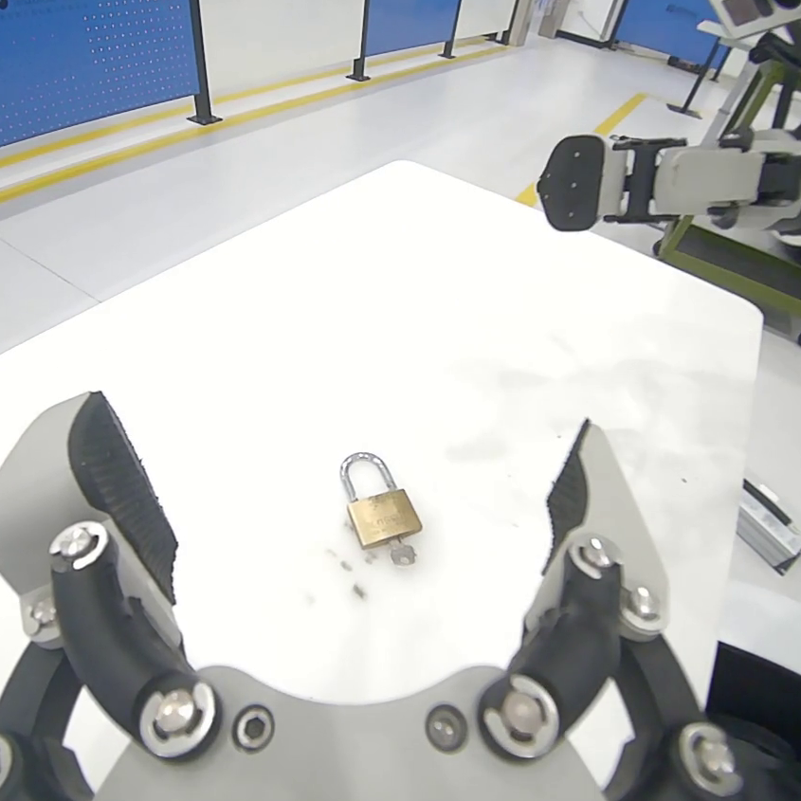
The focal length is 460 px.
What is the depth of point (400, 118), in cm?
282.7
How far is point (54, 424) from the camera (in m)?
0.093
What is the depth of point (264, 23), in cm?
248.9
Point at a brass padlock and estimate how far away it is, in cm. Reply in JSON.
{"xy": [383, 518], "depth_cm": 32.1}
